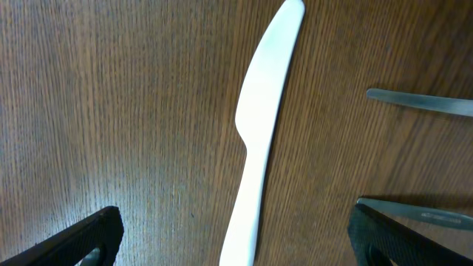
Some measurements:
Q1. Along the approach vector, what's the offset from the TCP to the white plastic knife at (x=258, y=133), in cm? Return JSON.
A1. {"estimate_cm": 5.0}

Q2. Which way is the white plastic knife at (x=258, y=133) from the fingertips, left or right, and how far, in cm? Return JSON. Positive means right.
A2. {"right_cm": 1.3}

